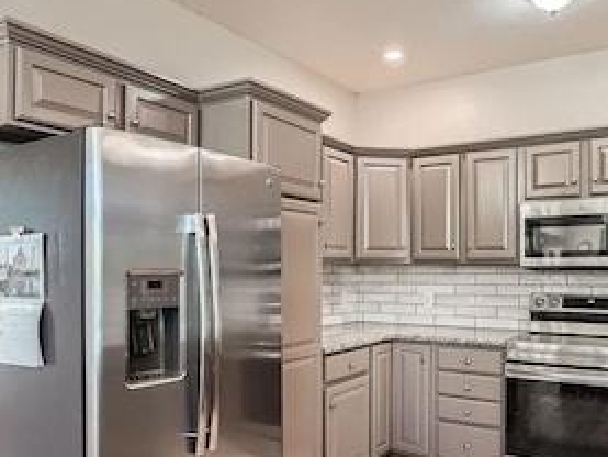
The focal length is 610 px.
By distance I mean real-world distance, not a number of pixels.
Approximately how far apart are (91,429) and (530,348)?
2.57 meters

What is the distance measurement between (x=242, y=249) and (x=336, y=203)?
1.78 m

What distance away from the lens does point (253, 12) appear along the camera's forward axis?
11.8 ft

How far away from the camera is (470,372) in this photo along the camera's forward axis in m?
3.74

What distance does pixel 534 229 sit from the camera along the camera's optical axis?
385 centimetres

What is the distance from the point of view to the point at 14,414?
218 centimetres

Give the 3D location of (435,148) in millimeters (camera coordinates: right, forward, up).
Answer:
(943, 4304, 557)

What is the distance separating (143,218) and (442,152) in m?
2.70

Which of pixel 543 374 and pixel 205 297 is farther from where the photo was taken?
pixel 543 374

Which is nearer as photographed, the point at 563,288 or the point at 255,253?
the point at 255,253

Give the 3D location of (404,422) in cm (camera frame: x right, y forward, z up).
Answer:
(68, 398, -131)

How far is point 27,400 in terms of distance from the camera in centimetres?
213

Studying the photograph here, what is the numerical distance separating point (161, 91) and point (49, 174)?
99 cm

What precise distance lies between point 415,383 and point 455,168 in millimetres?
1505

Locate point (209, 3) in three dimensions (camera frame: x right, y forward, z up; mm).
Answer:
(-512, 3483, 1236)

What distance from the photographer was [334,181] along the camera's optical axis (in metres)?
4.20

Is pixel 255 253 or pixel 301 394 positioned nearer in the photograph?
pixel 255 253

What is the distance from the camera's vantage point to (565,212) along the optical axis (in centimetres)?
374

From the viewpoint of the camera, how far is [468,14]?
11.5 ft

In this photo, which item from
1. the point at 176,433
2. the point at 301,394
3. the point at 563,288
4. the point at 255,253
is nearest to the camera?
the point at 176,433

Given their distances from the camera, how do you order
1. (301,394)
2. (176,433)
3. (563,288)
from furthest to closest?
(563,288)
(301,394)
(176,433)

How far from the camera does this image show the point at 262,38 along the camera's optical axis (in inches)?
157

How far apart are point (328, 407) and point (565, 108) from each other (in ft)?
8.38
